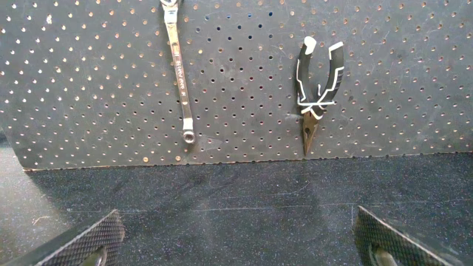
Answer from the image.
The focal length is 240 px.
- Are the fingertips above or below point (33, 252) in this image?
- above
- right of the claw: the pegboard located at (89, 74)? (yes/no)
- no
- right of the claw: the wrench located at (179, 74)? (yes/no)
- no
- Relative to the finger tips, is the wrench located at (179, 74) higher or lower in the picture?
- higher
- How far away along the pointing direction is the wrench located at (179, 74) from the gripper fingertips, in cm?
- approximately 23.5 centimeters
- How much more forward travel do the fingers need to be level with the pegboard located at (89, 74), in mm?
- approximately 243 millimeters
